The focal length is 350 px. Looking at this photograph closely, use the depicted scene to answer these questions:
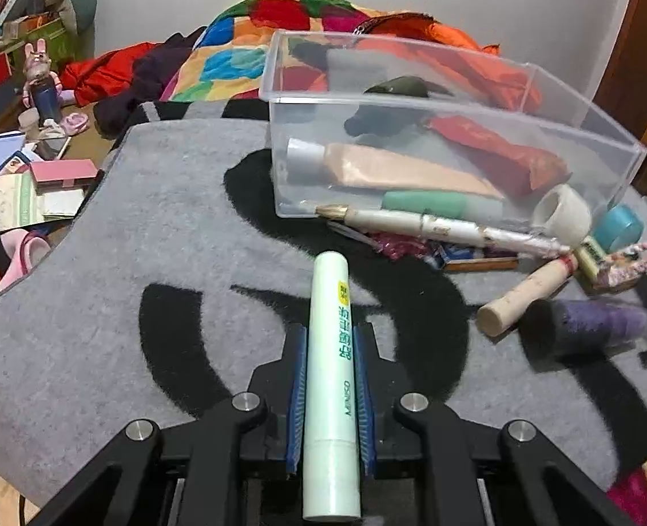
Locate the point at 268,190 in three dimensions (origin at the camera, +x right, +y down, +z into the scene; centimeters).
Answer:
(-3.4, -4.4, 20.9)

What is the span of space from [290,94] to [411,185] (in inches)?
3.16

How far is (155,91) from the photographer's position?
709 millimetres

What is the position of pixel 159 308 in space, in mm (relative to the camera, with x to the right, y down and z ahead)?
(-73, 21, 144)

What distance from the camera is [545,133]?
15.6 cm

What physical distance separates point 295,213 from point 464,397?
0.127 metres

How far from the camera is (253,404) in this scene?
78 millimetres

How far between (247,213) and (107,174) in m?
0.126

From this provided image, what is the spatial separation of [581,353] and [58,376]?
0.800 feet

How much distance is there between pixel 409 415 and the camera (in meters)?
0.074

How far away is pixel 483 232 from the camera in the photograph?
0.169m

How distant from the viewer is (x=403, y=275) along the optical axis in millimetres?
169

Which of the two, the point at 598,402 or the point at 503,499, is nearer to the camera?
the point at 503,499

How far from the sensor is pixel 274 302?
0.152 metres

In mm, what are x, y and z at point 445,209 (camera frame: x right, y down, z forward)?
(66, -29, 180)

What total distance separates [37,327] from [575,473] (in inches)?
8.07

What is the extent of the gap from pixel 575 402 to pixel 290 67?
1.002 feet

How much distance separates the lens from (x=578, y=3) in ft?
4.096

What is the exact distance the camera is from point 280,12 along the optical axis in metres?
0.700

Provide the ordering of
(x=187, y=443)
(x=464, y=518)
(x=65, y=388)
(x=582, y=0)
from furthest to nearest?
(x=582, y=0), (x=65, y=388), (x=187, y=443), (x=464, y=518)

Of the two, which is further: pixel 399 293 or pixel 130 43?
pixel 130 43

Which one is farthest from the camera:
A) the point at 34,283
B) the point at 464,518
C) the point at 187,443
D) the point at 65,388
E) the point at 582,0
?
the point at 582,0

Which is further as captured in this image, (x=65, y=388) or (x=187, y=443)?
(x=65, y=388)
